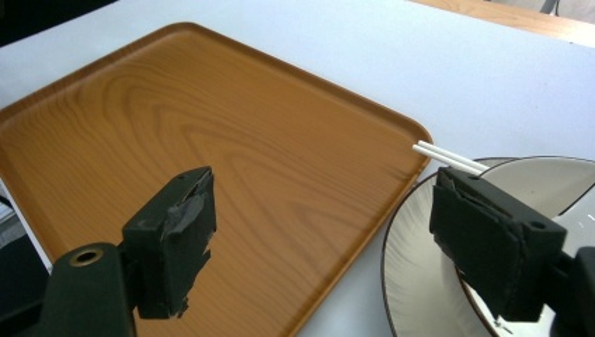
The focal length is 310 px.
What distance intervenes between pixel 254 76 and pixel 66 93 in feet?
0.72

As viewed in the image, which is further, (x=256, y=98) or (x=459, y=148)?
(x=256, y=98)

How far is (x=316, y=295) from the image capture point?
18.9cm

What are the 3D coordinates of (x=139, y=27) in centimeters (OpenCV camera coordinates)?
(-22.8, -20.4, 43.9)

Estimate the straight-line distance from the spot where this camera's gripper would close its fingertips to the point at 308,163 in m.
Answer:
0.14

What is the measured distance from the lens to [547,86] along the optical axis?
0.966 ft

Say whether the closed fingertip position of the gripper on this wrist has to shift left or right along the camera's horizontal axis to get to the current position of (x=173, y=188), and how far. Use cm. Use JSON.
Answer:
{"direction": "left", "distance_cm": 4.2}

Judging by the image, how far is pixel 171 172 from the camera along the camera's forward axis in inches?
10.24

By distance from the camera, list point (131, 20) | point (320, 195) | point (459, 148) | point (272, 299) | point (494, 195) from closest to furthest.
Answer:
point (494, 195)
point (272, 299)
point (320, 195)
point (459, 148)
point (131, 20)

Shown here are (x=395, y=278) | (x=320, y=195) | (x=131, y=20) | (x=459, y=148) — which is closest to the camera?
(x=395, y=278)

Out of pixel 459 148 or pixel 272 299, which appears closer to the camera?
pixel 272 299

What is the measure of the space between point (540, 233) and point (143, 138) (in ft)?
0.99

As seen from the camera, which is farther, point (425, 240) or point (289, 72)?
point (289, 72)

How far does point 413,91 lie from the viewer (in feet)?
1.00

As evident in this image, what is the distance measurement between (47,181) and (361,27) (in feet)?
1.24

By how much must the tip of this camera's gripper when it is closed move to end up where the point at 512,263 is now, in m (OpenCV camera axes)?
(0.038, 0.014, -0.047)

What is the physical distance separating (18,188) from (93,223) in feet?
0.30

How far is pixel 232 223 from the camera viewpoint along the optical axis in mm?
224

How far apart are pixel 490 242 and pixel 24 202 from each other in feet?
1.07

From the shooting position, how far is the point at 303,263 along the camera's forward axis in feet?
0.66

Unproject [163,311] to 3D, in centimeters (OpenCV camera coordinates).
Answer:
(-3.0, 3.3, 6.9)

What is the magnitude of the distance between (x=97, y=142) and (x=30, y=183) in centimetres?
6.3

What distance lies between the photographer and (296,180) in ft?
0.80

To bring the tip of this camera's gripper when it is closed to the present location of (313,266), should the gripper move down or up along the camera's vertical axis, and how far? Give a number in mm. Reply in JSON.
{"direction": "down", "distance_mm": 58}

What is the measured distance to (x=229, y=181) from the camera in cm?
24.8

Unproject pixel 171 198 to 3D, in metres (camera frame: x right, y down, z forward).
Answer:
(-0.032, 0.008, 0.077)

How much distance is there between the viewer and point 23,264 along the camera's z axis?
22.6cm
